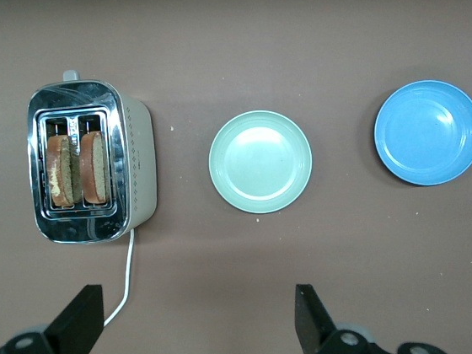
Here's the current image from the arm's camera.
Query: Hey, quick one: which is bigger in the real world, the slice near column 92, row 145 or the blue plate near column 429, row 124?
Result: blue plate
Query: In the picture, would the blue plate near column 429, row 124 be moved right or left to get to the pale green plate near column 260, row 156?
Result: left
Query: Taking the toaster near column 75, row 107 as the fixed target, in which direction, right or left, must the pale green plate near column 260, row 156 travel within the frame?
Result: left
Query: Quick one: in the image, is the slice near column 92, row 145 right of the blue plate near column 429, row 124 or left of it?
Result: left
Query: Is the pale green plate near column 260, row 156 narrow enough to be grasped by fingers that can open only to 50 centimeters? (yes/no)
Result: Yes
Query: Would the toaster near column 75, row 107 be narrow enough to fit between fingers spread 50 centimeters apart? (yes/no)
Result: Yes
